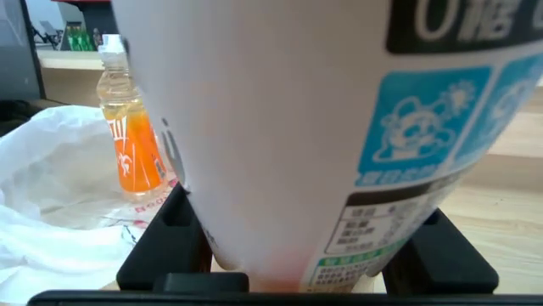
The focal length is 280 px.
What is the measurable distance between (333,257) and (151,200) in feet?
1.338

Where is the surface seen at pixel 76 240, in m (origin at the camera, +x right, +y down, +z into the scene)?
(-0.213, 0.097, 0.304)

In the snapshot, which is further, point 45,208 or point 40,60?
point 40,60

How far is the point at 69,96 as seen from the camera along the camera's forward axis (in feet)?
2.187

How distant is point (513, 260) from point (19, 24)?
34.80 inches

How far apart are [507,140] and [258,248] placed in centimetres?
66.3

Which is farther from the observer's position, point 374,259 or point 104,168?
point 104,168

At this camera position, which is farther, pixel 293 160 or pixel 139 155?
pixel 139 155

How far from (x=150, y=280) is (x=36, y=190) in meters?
0.426

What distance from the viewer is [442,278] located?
6.6 cm

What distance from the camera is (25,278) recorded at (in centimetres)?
26.2

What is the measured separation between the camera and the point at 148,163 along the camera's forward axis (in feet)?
1.342

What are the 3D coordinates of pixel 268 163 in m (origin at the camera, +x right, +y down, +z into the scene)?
(0.000, 0.002, 0.048)

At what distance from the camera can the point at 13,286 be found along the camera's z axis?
25.5 cm

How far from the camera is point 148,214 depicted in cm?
39.2

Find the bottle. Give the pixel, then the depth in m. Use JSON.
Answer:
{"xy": [280, 127], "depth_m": 0.044}

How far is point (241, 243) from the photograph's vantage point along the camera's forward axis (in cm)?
6.8

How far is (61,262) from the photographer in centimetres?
28.0
